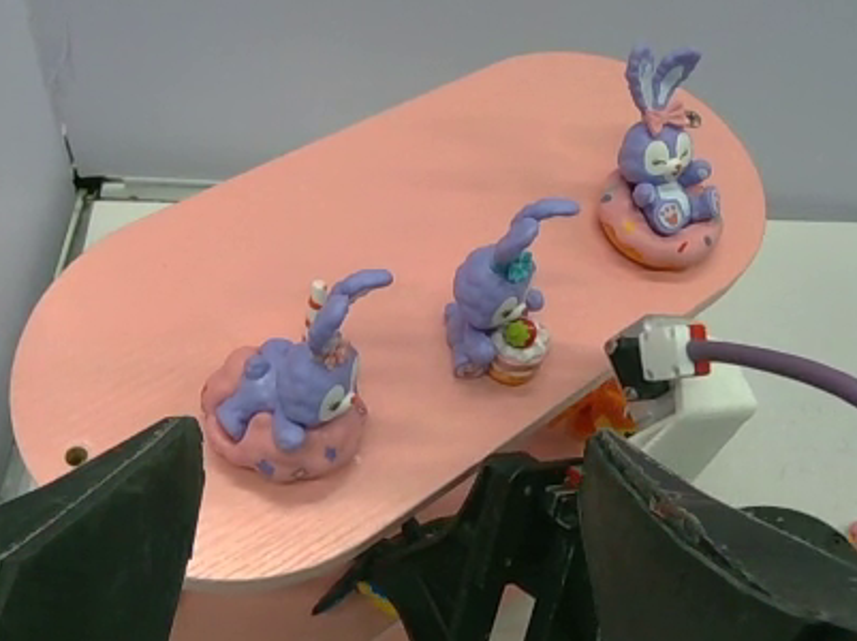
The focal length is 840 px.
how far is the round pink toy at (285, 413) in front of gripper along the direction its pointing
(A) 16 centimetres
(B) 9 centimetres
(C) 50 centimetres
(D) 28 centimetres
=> (B) 9 centimetres
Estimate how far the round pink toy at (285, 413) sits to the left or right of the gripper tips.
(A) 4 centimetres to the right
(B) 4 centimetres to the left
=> (B) 4 centimetres to the left
